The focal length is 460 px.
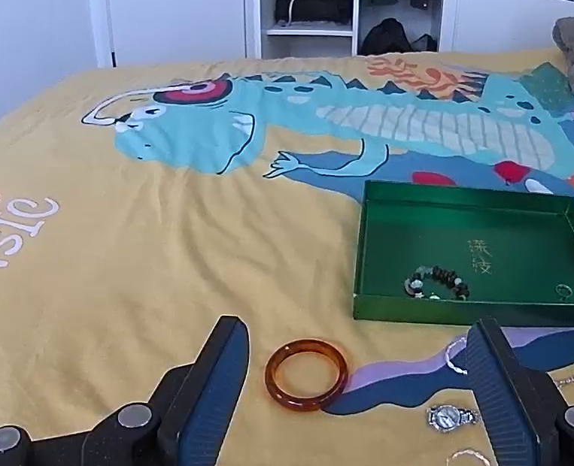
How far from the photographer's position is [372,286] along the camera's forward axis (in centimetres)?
49.3

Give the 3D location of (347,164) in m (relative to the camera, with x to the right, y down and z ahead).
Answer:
(0.093, -0.105, 0.709)

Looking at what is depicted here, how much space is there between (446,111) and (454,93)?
115mm

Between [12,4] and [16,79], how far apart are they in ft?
1.181

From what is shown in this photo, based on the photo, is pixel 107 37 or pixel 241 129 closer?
pixel 241 129

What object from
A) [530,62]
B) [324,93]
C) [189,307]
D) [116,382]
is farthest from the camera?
[530,62]

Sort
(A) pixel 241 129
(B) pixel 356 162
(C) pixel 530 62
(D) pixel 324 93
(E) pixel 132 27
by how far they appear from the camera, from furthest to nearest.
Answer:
1. (E) pixel 132 27
2. (C) pixel 530 62
3. (D) pixel 324 93
4. (A) pixel 241 129
5. (B) pixel 356 162

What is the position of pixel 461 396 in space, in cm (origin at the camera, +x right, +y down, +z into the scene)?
(15.0, 14.8, 37.4)

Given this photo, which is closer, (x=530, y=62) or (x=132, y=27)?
(x=530, y=62)

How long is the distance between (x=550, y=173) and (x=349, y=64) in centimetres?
71.1

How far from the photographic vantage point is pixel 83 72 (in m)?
1.394

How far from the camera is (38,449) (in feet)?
0.252

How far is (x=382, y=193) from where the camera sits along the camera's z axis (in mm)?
615

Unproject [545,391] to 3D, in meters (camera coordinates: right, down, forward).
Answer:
(0.052, 0.034, 0.081)

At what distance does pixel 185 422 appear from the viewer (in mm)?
81

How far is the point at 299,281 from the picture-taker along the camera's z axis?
19.99 inches

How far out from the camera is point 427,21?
70.83 inches

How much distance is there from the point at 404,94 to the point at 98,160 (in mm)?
649

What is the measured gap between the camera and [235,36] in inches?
88.96

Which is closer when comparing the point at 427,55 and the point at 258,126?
the point at 258,126

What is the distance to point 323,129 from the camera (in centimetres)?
83.0

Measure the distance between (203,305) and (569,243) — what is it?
46.3cm

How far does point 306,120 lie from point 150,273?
46.8cm
